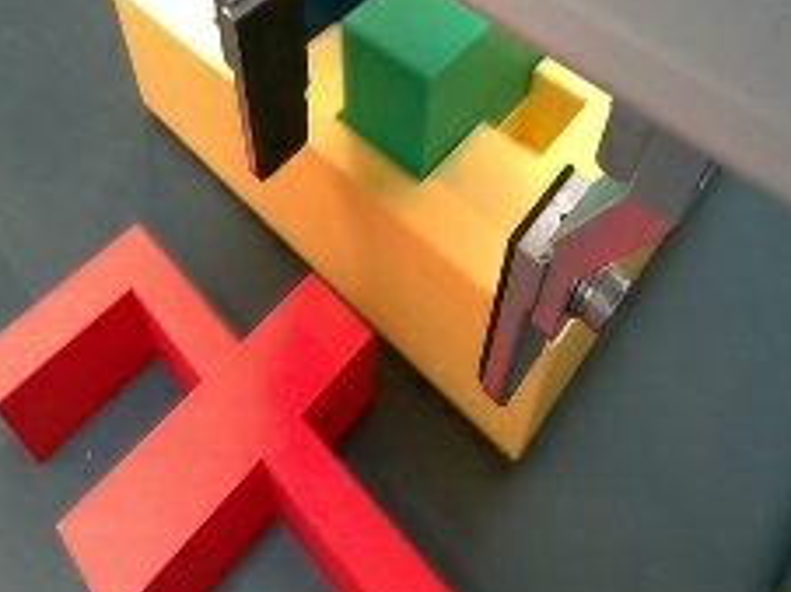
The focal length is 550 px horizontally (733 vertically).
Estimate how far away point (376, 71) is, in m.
0.17
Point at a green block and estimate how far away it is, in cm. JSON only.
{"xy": [425, 68], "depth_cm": 15.8}
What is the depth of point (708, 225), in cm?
23.8
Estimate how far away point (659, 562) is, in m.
0.17
